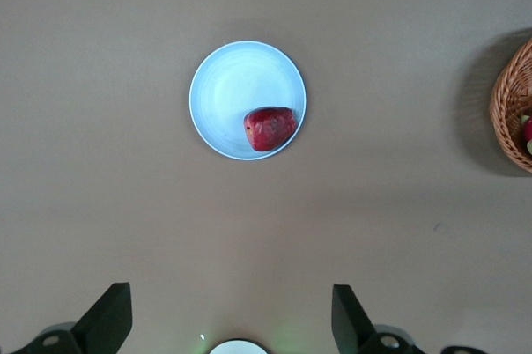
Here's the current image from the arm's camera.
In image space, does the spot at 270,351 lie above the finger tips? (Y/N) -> N
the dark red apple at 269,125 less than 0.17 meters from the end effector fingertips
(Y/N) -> N
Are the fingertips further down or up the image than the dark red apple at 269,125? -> down
